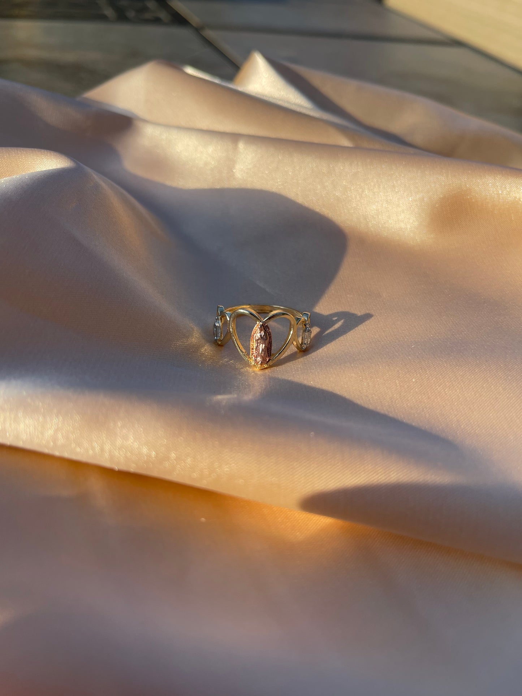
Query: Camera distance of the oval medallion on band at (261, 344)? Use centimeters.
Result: 21.3
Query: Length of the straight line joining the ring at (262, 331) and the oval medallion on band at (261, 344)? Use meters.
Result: 0.003
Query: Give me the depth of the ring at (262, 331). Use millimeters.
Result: 212
